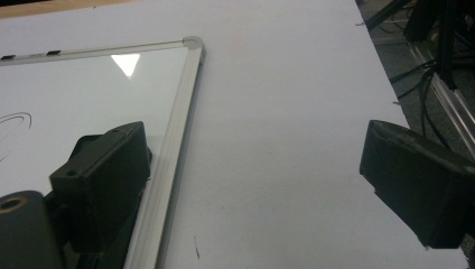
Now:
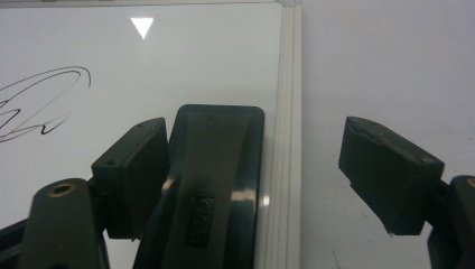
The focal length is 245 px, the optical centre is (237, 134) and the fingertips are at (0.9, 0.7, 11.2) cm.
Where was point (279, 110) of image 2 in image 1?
[168, 133]
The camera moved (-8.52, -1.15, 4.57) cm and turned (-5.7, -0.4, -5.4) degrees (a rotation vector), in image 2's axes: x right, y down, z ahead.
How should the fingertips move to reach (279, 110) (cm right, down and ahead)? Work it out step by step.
Match in image 1: (168, 133)
Lens distortion: small
Without the rotation = (168, 133) rotated by (5.7, 0.4, 5.4) degrees = (171, 102)
Disparity in x = 171 − 279 = -108 px
Pixels from centre = 171 − 237 = -66 px
Depth = (focal length × move right − pixels from centre × move ahead) ÷ disparity = (245 × (-8.52) − (-66) × 4.57) ÷ (-108) = (-2087.4 − (-301.62)) ÷ (-108) = -1785.78 ÷ (-108) = 16.5 cm
Right of the camera = (x − centre x) × depth ÷ focal length = (279 − 237) × 16.5 ÷ 245 = 2.8 cm
Down from the camera = (y − centre y) × depth ÷ focal length = (110 − 134) × 16.5 ÷ 245 = -1.6 cm
Offset = (right, down, depth) − fingertips = (2.8, -1.6, 16.5) − (0.9, 0.7, 11.2) = (1.9, -2.3, 5.3) cm
Between the fingers? no
